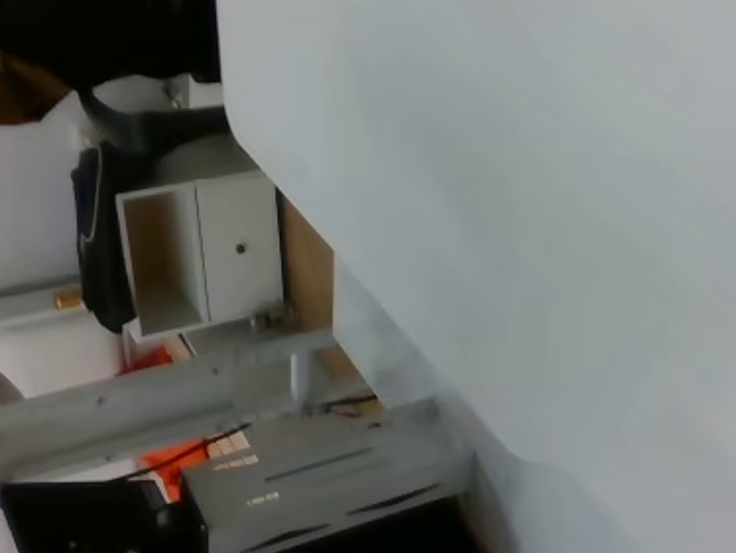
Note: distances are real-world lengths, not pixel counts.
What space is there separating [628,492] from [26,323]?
3.287 m

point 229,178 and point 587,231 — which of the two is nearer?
point 587,231

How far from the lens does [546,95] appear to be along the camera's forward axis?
44.9cm

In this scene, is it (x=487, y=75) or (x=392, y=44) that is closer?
(x=487, y=75)

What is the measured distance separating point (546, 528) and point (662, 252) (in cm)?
81.9

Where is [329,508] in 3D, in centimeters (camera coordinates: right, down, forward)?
(-4.1, 24.7, 127.4)

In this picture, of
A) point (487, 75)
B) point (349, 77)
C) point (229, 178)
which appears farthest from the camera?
point (229, 178)

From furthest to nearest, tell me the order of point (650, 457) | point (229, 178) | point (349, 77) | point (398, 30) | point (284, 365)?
point (229, 178), point (284, 365), point (349, 77), point (398, 30), point (650, 457)

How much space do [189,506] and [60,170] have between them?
8.017 feet

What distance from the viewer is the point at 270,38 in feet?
2.370

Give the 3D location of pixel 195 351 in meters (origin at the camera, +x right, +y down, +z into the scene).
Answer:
(-0.482, 0.210, 3.391)

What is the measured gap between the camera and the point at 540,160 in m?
0.462

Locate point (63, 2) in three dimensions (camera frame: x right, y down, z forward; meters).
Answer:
(-0.556, -0.503, 2.253)

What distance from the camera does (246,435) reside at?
1.563m

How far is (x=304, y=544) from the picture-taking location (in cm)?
129.3

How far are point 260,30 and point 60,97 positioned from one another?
69.57 inches

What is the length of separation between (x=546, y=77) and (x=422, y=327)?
191mm

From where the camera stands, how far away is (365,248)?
2.144 ft

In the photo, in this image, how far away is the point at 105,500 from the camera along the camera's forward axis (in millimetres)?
1304

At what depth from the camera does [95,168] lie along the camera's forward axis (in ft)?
10.770

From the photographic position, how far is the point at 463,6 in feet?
1.619

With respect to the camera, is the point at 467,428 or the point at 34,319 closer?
the point at 467,428

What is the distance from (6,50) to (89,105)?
0.185 metres
